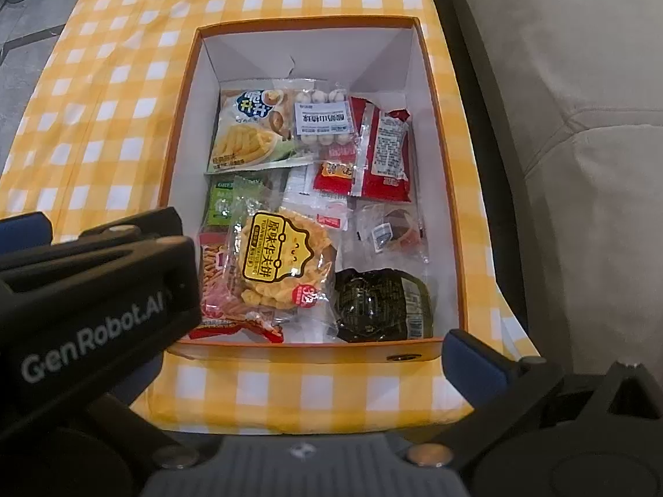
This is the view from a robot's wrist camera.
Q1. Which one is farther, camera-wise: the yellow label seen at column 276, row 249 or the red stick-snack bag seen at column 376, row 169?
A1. The red stick-snack bag.

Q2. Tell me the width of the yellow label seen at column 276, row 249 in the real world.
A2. 2.0 inches.

